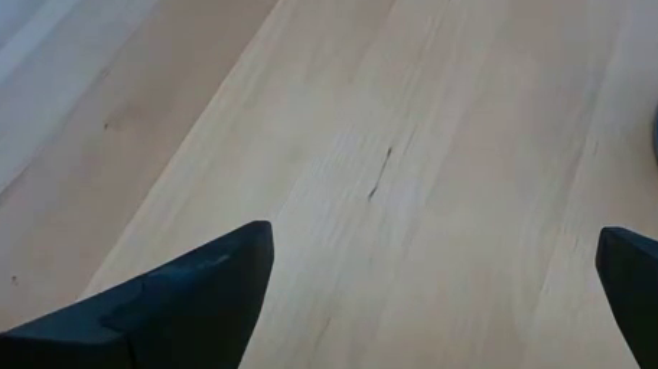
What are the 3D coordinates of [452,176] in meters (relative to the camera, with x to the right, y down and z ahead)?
(0.044, -0.003, 0.162)

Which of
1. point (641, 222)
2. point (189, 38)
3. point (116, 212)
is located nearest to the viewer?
point (641, 222)

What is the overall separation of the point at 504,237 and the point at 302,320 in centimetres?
7.1

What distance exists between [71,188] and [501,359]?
15.5 cm

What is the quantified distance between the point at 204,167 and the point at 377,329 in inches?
3.24

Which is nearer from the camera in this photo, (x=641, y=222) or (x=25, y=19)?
(x=641, y=222)

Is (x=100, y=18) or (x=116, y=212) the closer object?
(x=116, y=212)

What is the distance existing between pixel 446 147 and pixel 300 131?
0.05 m

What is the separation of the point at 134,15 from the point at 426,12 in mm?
121

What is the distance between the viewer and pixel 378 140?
0.557 ft

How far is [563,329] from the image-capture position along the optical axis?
0.460 feet

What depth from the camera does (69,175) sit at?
176mm

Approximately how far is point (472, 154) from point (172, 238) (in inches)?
4.23

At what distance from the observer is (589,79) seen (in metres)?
0.17

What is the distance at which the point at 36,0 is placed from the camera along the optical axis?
20.8 cm

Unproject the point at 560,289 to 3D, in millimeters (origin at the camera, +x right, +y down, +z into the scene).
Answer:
(75, 34, 144)

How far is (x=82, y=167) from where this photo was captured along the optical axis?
0.18 m

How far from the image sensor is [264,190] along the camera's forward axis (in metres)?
0.17

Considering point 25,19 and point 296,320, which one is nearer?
point 296,320

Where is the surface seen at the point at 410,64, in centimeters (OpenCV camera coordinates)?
(3.2, -4.8, 18.0)

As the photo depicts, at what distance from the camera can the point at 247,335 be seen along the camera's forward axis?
9.8 cm

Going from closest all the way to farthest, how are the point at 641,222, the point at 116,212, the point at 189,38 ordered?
the point at 641,222 → the point at 116,212 → the point at 189,38

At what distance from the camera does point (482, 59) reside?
0.18 metres
